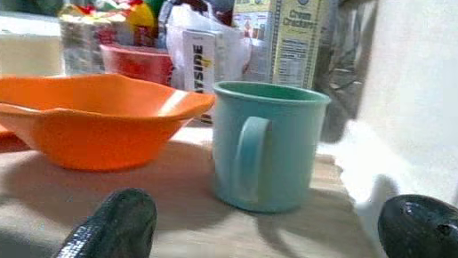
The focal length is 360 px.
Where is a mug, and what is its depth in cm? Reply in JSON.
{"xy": [266, 144], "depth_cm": 21.5}
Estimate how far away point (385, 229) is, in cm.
9.8
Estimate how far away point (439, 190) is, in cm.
18.8
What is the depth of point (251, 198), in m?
0.23
